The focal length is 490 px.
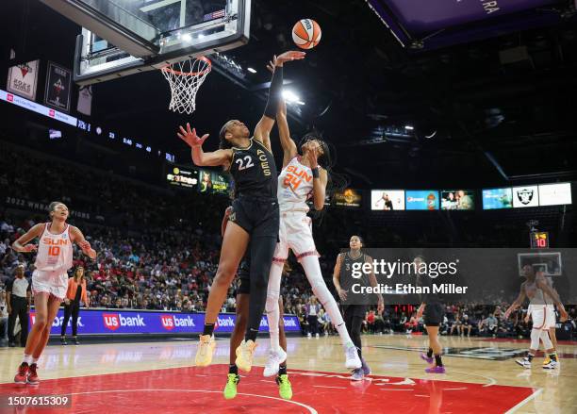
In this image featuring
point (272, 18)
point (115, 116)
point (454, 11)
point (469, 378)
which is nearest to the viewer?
point (454, 11)

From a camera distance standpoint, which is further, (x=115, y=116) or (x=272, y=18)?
(x=115, y=116)

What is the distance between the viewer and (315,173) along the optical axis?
4816 mm

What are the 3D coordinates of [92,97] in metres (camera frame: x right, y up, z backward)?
(-9.56, 5.34, -24.00)

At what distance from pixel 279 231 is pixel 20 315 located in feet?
29.5

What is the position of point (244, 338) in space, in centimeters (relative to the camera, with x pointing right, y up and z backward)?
(-38, -113, -423)

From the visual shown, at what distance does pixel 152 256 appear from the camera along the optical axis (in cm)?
2306

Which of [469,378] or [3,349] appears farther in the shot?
[3,349]

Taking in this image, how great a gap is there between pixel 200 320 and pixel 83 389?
12386 mm

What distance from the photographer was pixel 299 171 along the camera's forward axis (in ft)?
16.3

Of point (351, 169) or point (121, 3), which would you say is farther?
point (351, 169)

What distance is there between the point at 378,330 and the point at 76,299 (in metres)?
18.0

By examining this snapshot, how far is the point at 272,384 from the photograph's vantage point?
18.6 ft

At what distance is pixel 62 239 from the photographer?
592 centimetres

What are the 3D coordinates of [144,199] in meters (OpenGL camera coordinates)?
(-8.30, 0.44, -28.38)

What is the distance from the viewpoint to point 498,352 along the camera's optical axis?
12.7m

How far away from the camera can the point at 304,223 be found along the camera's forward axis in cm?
491

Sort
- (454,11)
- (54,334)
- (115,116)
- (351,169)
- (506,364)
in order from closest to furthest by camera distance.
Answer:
(454,11) → (506,364) → (54,334) → (115,116) → (351,169)

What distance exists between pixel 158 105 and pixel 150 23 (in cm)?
1660

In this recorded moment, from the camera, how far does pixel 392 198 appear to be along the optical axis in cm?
3619

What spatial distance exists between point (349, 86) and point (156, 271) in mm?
10973

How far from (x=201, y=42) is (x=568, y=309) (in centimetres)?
2291

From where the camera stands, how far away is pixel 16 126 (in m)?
23.6
